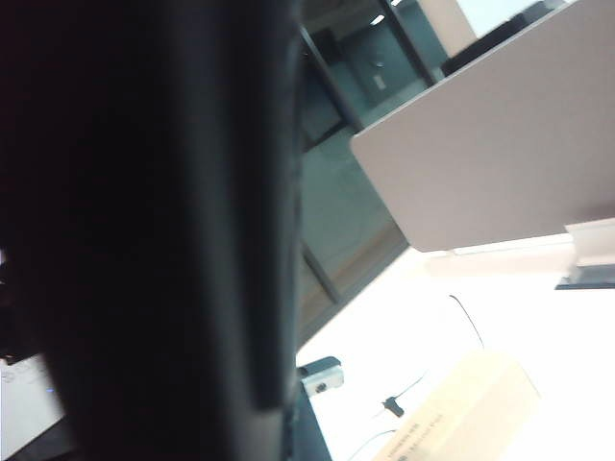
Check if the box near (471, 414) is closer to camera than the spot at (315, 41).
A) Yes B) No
A) Yes
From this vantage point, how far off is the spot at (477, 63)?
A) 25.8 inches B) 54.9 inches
A) 25.8 inches
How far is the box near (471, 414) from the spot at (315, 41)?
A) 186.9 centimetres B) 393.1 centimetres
B) 393.1 centimetres
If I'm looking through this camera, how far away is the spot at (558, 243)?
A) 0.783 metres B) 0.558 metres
A) 0.783 metres
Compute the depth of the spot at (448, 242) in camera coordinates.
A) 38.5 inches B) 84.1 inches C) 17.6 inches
A) 38.5 inches
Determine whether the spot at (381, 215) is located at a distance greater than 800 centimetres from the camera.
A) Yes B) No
B) No
